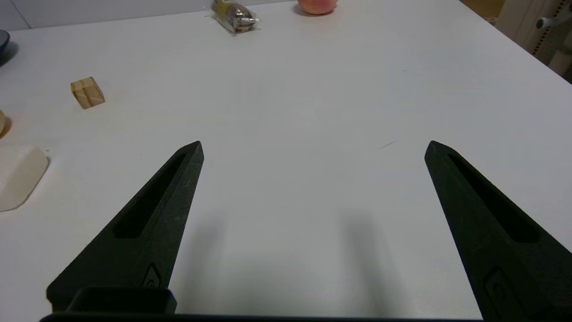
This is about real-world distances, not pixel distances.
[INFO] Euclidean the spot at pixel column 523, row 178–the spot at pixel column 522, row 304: 216 millimeters.
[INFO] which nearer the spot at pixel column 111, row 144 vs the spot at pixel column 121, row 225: The spot at pixel column 121, row 225.
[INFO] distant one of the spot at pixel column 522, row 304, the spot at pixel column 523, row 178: The spot at pixel column 523, row 178.
